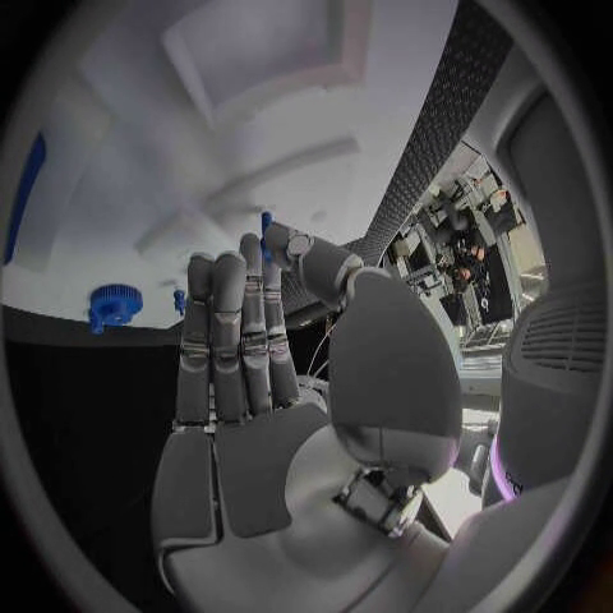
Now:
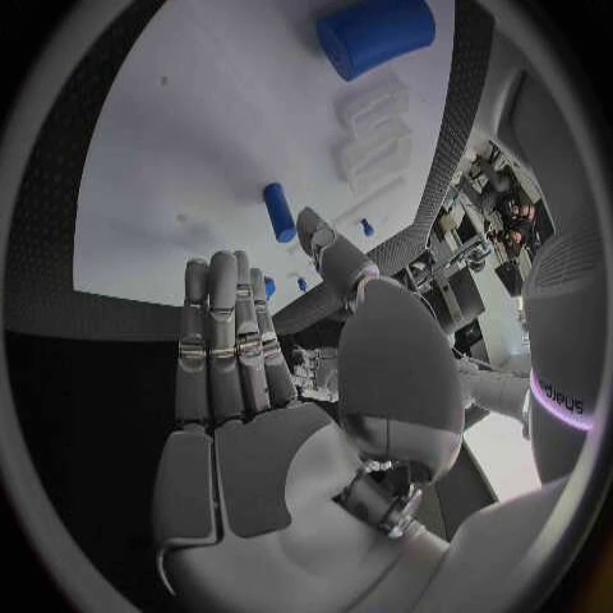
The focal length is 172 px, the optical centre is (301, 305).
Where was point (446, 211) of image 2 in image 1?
[402, 237]
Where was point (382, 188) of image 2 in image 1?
[308, 147]
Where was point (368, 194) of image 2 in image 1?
[276, 154]
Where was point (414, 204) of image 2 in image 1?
[370, 207]
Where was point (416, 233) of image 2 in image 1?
[368, 250]
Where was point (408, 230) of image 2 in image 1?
[356, 244]
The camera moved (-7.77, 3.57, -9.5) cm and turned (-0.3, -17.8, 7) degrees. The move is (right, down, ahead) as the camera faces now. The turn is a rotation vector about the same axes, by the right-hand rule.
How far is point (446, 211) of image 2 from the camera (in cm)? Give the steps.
In image 1: (402, 237)
Lens distortion: too large to triangulate
Estimated depth ≈ 95.5 cm
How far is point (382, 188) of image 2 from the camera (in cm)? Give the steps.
In image 1: (308, 147)
Lens distortion: too large to triangulate
Estimated depth ≈ 17.8 cm
